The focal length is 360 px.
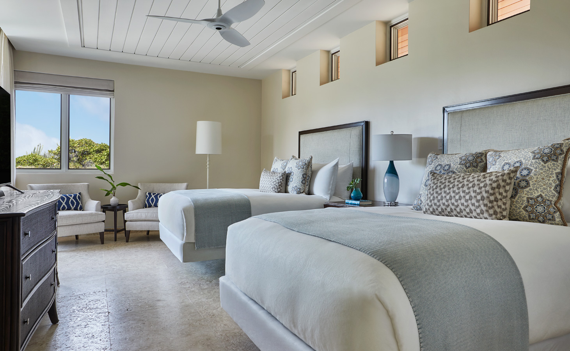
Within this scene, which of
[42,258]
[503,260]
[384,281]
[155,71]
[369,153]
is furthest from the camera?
[155,71]

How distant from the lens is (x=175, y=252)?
3223 mm

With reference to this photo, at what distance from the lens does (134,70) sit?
552cm

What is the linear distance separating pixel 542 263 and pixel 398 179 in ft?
6.42

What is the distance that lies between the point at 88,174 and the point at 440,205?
496 cm

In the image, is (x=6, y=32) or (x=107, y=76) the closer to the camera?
(x=6, y=32)

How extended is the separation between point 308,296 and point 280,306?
0.76 feet

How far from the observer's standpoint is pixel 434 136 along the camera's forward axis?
324 cm

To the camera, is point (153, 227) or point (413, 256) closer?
point (413, 256)

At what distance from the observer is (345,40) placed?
4.32 metres

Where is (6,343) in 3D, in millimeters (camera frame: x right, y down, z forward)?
(-1161, 702, 1491)

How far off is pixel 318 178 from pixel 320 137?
91cm

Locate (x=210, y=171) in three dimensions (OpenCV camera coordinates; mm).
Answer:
(-1272, -70, 6105)

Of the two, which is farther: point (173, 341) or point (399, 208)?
point (399, 208)

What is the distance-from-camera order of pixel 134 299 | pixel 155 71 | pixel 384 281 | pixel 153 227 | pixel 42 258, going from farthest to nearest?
pixel 155 71 > pixel 153 227 > pixel 134 299 > pixel 42 258 > pixel 384 281

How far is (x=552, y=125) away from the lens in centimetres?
234

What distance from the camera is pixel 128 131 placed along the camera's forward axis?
5.47 metres

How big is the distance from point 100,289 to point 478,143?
3250mm

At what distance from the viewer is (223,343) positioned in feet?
6.67

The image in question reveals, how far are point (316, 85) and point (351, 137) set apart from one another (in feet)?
3.65

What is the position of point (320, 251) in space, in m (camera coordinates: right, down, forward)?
(0.13, 0.29, 1.36)

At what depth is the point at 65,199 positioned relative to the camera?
4.72m

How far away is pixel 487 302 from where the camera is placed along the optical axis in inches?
47.4
